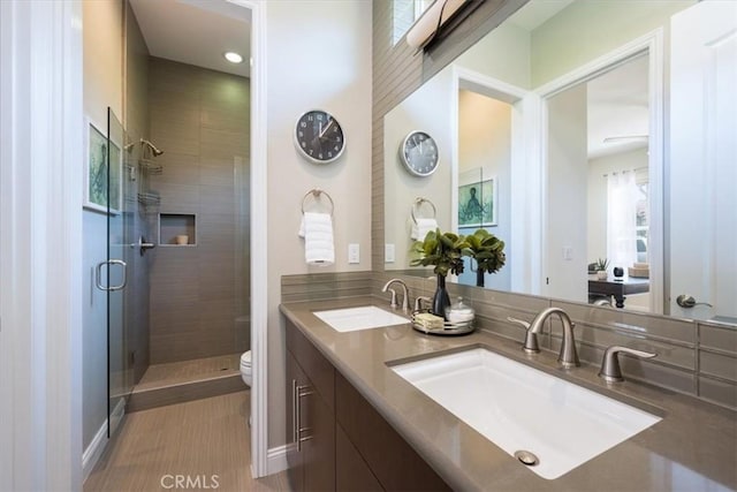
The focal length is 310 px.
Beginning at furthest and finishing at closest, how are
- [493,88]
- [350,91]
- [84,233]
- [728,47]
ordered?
[350,91], [84,233], [493,88], [728,47]

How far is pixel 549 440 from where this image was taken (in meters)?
0.68

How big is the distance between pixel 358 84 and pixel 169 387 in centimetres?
253

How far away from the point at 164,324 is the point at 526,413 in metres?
3.02

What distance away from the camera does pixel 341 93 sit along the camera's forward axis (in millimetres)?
1820

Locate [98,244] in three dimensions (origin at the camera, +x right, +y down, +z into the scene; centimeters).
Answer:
(-151, -1, 172)

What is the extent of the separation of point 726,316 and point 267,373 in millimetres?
1684

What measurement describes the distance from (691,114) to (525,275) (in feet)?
1.84

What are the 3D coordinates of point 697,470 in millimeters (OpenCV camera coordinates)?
(468, 320, 439)

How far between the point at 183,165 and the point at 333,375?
2.76 metres

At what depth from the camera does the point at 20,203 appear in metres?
0.87

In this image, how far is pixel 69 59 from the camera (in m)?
0.98

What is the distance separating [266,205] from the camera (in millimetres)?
1599

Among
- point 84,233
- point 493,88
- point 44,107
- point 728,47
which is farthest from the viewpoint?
point 84,233

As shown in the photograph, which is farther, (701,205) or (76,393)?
(76,393)

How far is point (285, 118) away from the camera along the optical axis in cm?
165

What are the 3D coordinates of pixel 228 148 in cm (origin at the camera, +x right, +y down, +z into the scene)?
(-139, -97, 306)

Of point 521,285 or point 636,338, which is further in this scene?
point 521,285

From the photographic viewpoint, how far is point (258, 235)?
5.19 ft

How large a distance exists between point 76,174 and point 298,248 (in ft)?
3.03

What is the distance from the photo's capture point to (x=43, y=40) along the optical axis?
91 cm

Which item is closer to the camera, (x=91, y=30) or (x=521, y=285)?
(x=521, y=285)

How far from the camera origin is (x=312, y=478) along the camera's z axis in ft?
3.63
